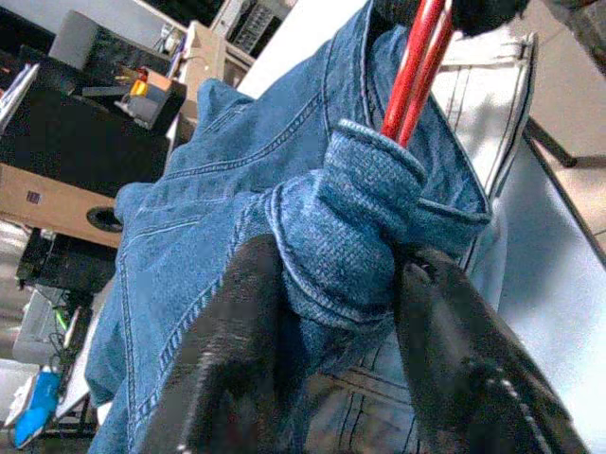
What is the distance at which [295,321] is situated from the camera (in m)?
0.08

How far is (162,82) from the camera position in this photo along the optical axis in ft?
3.85

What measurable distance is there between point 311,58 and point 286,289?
245 mm

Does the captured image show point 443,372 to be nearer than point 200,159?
Yes

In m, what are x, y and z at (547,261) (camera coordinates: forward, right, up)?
(0.191, 0.121, -0.016)

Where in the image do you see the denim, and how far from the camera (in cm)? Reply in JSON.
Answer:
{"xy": [360, 218], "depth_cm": 7.6}

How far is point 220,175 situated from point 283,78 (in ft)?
0.32

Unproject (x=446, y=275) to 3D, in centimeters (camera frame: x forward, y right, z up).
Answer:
(7.3, 2.7, -0.9)

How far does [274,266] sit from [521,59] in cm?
20.0

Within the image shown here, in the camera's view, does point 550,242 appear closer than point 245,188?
Yes

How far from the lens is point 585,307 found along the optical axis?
0.17m

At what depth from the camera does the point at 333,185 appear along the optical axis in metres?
0.08

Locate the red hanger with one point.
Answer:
[417,66]

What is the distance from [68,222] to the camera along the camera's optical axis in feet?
3.05

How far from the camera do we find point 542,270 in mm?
192

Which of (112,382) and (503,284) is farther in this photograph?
(112,382)

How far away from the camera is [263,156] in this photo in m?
0.28

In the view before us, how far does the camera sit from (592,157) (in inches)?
33.43

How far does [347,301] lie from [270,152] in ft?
0.72
